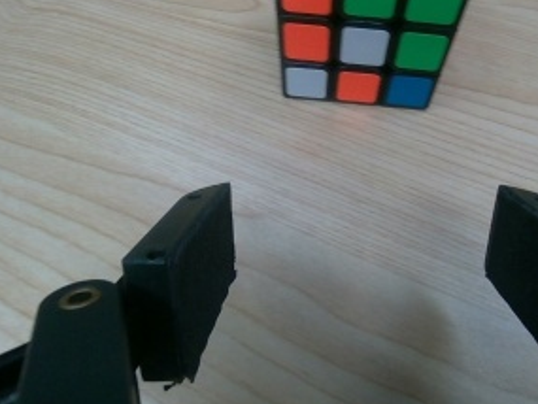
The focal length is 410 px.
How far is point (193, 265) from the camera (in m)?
0.073
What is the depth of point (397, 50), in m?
0.131
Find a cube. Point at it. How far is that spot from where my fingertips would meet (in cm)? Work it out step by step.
Where the fingertips would meet: pixel (352, 218), depth ≈ 11.2 cm
Cube: pixel (372, 33), depth ≈ 12.7 cm
Forward = object depth - fingertip depth = 12.7 - 11.2 = 1.5 cm
Right of the fingertips ≈ 0.7 cm
Down from the fingertips ≈ -5.6 cm
Total distance = sqrt(forward^2 + right^2 + down^2) = sqrt(1.5^2 + 0.7^2 + (-5.6)^2) = 5.8 cm
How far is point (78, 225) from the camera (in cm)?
12.9
